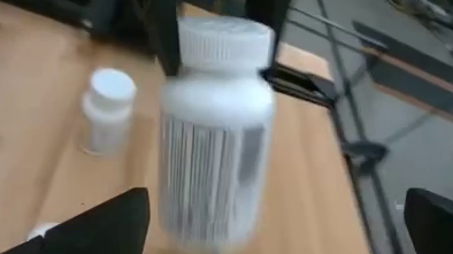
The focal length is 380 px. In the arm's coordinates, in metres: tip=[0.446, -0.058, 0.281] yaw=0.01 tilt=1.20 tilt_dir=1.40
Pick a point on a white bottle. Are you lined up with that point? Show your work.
White bottle: pixel (214, 135)
Spot straight below the gripper: below the image
Error right in the image ≈ -0.006 m
Error up in the image ≈ 0.073 m
Image right, in the arm's axes = (cos(yaw), sin(yaw)) = (cos(0.01), sin(0.01)) = (1.000, 0.010)
Image up, in the arm's axes = (-sin(yaw), cos(yaw)) = (-0.010, 1.000)
Move = error right × image right + error up × image up = -0.006 × (1.000, 0.010) + 0.073 × (-0.010, 1.000) = (-0.007, 0.073) m
Target = tip + move = (0.446, -0.058) + (-0.007, 0.073) = (0.439, 0.015) m
Length of the move = √((-0.007)² + 0.073²) = 0.073 m
Lined up (within 0.02 m)? 0.073 ≥ 0.02, so no
